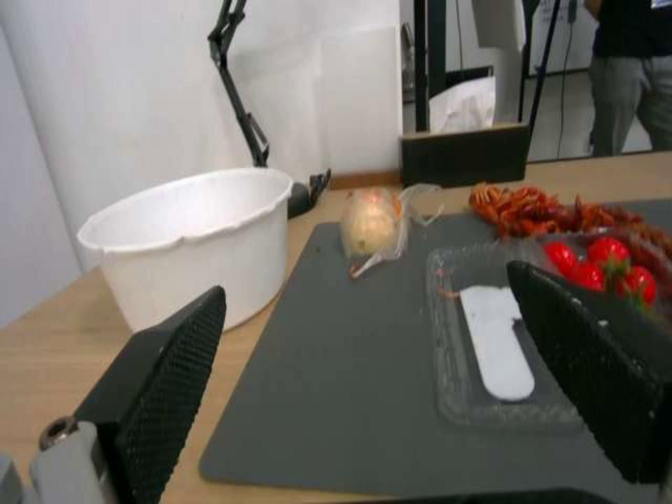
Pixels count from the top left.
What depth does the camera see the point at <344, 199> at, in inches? approximately 26.6 inches
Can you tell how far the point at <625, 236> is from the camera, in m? approximately 0.359 metres
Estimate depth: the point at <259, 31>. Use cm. approximately 72.5 centimetres
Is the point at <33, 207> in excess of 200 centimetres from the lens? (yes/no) no
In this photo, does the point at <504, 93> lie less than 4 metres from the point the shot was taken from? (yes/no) yes
